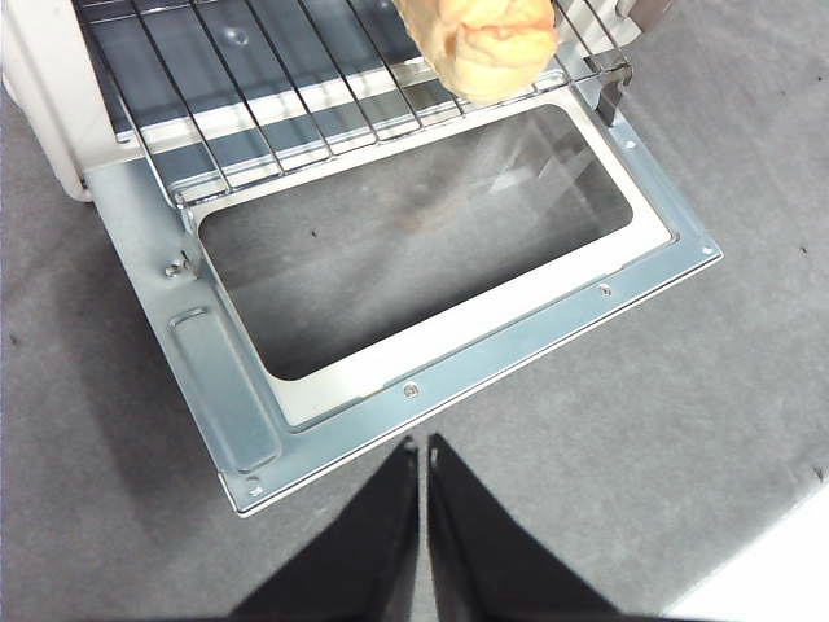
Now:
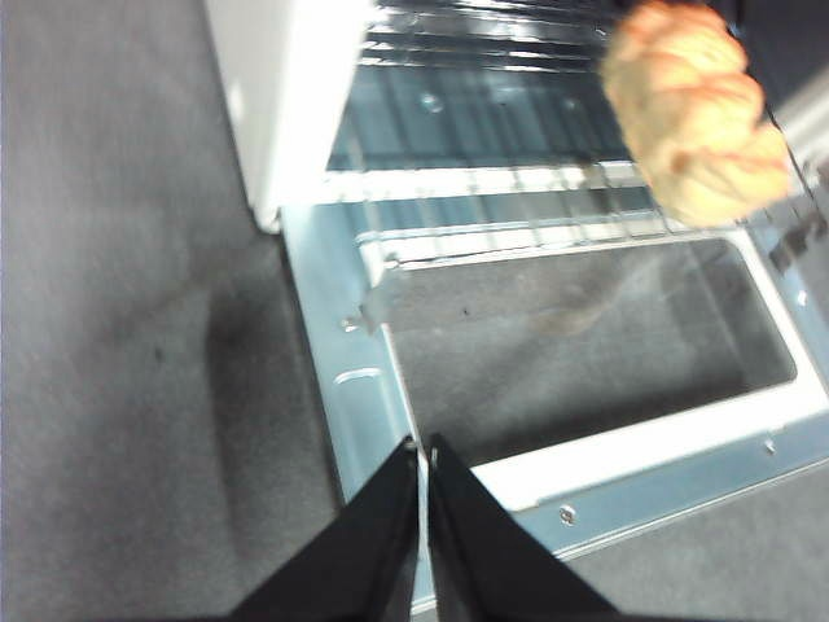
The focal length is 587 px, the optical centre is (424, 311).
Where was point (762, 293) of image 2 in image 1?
[593, 148]
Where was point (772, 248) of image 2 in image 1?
[597, 102]
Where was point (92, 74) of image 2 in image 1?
out of view
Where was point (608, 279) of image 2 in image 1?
[451, 170]
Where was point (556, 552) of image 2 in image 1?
[405, 422]
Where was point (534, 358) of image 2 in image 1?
[388, 260]
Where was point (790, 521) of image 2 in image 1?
[656, 348]
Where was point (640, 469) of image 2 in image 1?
[480, 334]
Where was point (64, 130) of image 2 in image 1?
out of view
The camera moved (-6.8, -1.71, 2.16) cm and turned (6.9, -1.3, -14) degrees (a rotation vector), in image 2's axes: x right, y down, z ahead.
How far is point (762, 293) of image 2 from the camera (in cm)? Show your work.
Match in image 1: (593, 148)
Lens distortion: small
Without the rotation = (593, 148) rotated by (-6.9, 1.3, 14) degrees = (629, 267)
Parallax in x = 629 - 762 = -133 px
Pixels from centre = 629 - 424 = 205 px
Depth = (focal length * move right - pixels from centre * move ahead) / parallax = (587 * (-6.8) - 205 * 2.16) / (-133) = (-3991.6 - 442.8) / (-133) = -4434.4 / (-133) = 33.3 cm
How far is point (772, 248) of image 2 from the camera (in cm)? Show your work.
Match in image 1: (597, 102)
Lens distortion: small
Without the rotation = (597, 102) rotated by (-6.9, 1.3, 14) degrees = (642, 225)
Parallax in x = 642 - 772 = -130 px
Pixels from centre = 642 - 424 = 218 px
Depth = (focal length * move right - pixels from centre * move ahead) / parallax = (587 * (-6.8) - 218 * 2.16) / (-130) = (-3991.6 - 470.88) / (-130) = -4462.48 / (-130) = 34.3 cm
